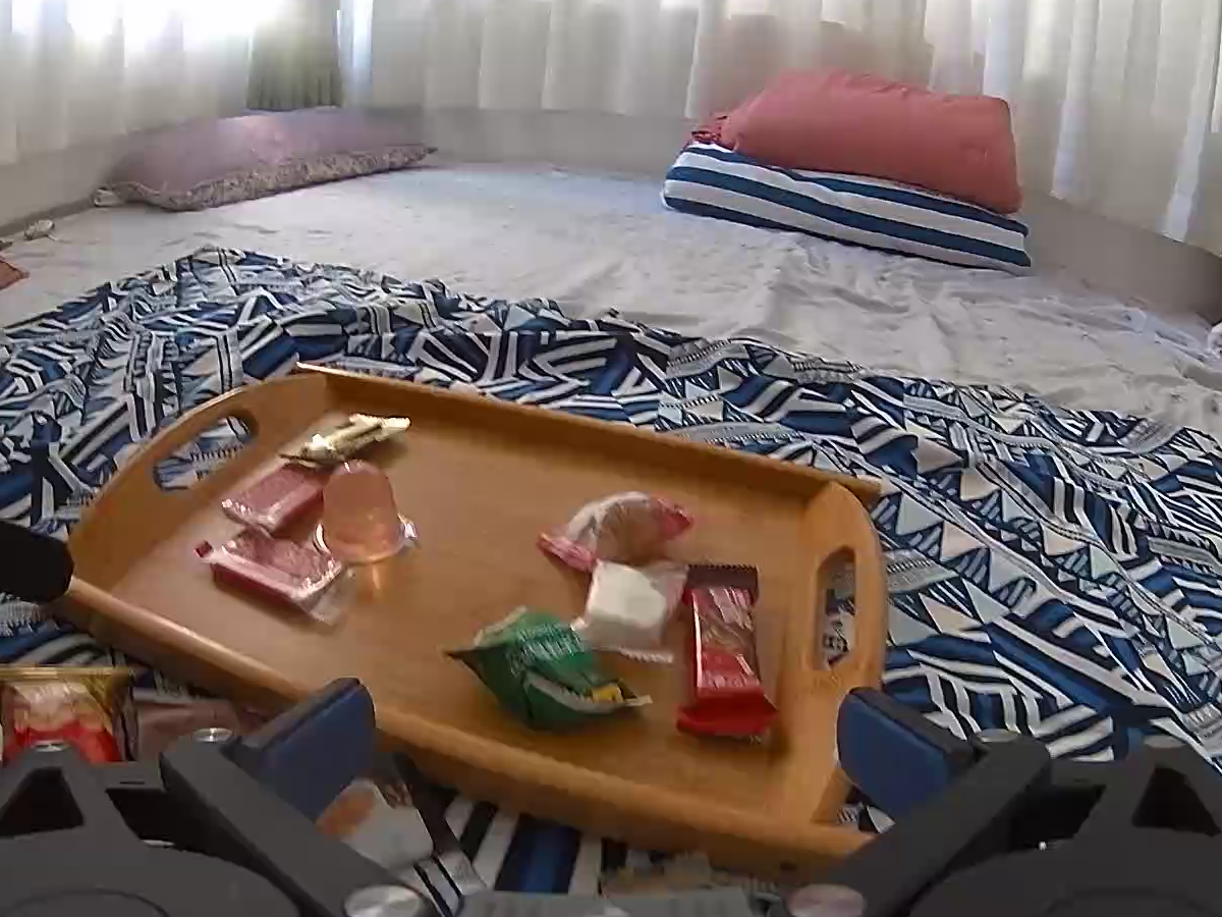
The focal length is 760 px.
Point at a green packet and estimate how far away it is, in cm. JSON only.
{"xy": [552, 666], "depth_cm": 26.5}
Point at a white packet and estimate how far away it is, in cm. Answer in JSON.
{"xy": [633, 597], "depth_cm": 31.5}
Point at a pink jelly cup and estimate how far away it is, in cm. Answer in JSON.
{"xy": [360, 514], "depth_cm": 34.6}
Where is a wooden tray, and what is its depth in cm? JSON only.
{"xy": [516, 773], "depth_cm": 23.3}
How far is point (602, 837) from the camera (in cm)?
24.0
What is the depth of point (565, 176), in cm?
149.9
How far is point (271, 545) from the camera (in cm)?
33.5
